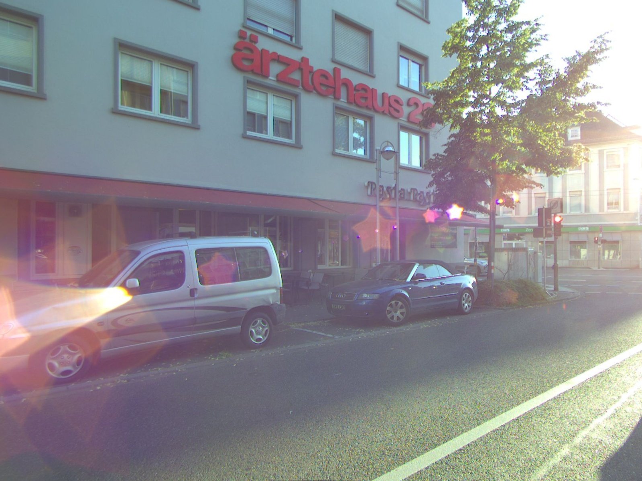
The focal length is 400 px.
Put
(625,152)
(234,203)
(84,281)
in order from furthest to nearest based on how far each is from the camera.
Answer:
(625,152) → (234,203) → (84,281)

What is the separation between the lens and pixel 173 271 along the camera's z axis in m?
5.92

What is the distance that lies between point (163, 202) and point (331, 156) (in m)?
6.83

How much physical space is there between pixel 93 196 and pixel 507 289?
426 inches

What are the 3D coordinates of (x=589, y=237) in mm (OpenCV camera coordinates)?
(25148, -278, 37215)

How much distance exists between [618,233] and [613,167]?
5.82m

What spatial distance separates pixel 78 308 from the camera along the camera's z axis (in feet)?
15.3

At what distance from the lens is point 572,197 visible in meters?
38.1

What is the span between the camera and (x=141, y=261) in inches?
207

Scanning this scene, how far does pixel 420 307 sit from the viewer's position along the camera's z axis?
29.2ft

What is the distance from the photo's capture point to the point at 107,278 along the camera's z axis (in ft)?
16.3

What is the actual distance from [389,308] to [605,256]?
3757 cm

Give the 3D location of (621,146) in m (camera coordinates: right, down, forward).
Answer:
(27.36, -8.25, 36.27)

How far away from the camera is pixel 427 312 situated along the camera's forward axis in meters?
9.74

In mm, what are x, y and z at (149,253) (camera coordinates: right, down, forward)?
(-2358, 173, 5410)

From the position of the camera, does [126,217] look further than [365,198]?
No

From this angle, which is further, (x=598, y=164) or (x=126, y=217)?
(x=598, y=164)

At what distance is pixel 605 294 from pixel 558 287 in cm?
221

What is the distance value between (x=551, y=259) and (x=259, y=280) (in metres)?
39.8

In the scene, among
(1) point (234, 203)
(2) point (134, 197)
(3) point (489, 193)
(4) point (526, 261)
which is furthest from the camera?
(4) point (526, 261)

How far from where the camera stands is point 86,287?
4.93 m

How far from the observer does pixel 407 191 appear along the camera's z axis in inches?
627

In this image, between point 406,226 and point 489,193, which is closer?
point 489,193
